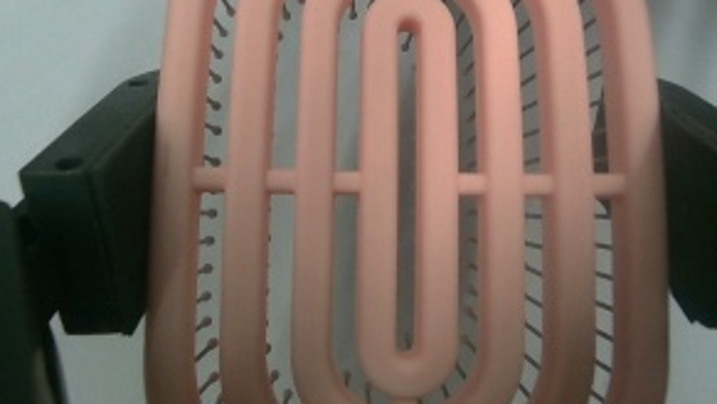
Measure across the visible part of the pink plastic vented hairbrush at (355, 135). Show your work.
Actual size: about 7.6 cm
Edge pixels: (158, 135), (659, 135)
Size in pixels = 659 - 158 = 501 px
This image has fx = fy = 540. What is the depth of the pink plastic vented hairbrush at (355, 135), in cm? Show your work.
Depth = focal length * actual size / size in pixels = 540 * 7.6 / 501 = 8.2 cm
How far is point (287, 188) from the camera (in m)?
0.077
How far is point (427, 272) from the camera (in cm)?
7.5
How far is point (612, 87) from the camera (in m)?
0.084
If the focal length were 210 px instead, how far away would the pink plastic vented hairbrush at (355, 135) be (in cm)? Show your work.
Depth = focal length * actual size / size in pixels = 210 * 7.6 / 501 = 3.2 cm
